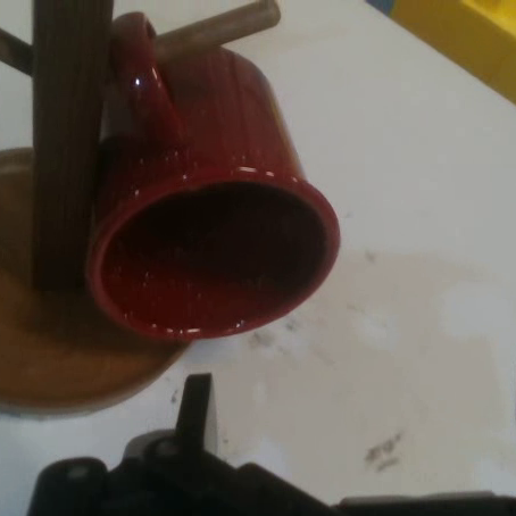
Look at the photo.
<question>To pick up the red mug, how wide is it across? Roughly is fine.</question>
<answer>81 millimeters</answer>
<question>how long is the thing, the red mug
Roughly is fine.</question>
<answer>123 millimeters</answer>
